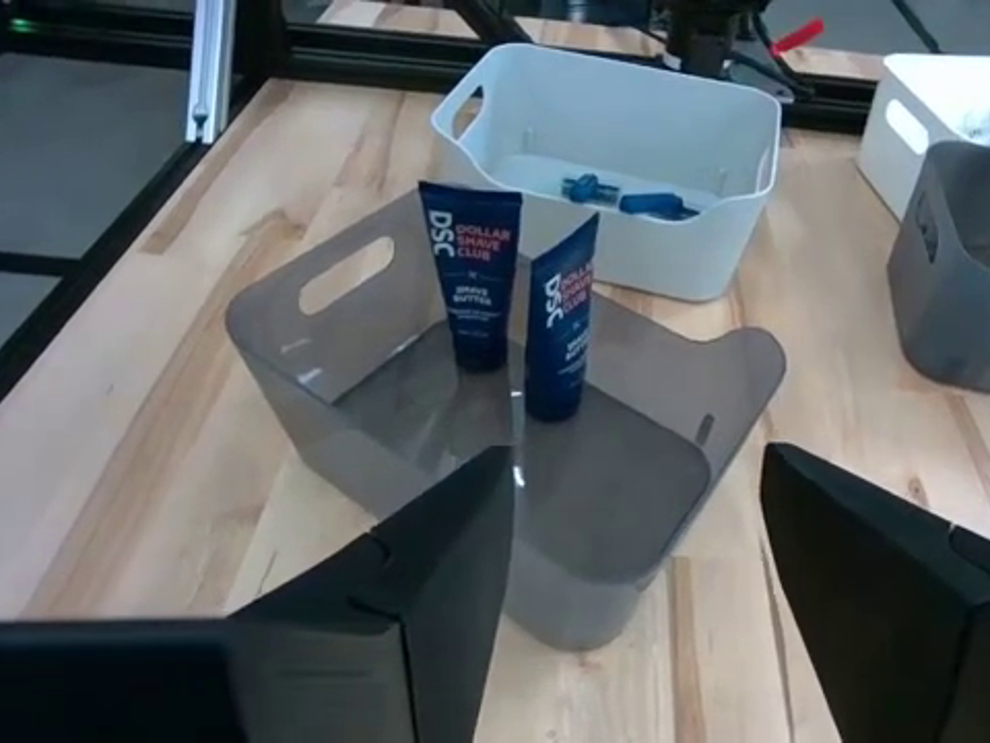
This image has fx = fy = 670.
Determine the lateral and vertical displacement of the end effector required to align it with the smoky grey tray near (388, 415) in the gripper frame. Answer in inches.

Left by 4.3 inches, down by 3.3 inches

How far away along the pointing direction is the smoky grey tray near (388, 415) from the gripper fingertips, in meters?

0.204 meters

